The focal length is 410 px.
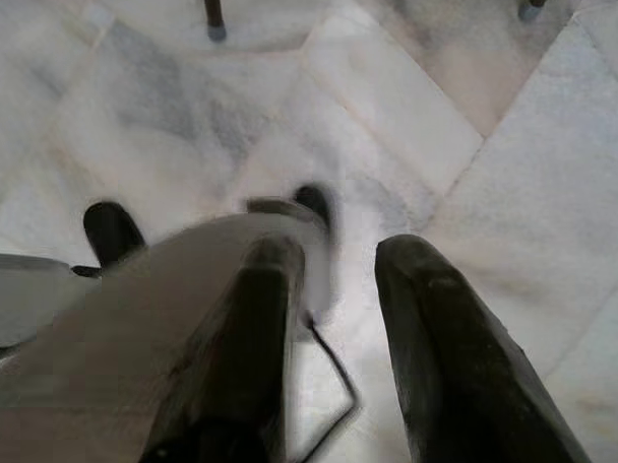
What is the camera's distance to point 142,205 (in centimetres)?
62.4

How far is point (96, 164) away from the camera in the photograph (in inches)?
24.22

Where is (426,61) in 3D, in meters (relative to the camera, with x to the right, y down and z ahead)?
(0.178, -0.259, 0.616)

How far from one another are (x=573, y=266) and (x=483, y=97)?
0.312 meters

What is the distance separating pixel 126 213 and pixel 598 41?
0.774 meters

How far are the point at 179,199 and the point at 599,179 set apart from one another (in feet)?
2.181

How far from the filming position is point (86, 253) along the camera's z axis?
2.063ft

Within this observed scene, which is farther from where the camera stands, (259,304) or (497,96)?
(497,96)

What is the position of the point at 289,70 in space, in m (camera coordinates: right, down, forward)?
(-0.030, -0.241, 0.609)

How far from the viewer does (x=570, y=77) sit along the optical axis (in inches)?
24.73

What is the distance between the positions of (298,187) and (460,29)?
13.56 inches

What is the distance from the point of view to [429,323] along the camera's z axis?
0.207 feet

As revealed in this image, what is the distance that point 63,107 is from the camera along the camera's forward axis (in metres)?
0.605

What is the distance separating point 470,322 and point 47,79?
717 mm

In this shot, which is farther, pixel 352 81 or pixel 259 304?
pixel 352 81

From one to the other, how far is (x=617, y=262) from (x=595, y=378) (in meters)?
0.199

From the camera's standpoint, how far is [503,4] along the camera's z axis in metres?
0.610

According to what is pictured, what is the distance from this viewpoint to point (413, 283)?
0.072 meters

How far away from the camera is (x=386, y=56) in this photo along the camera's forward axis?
61.3 centimetres

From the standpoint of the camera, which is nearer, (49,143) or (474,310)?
(474,310)

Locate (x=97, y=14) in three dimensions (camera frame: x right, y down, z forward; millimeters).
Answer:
(-310, -317, 592)
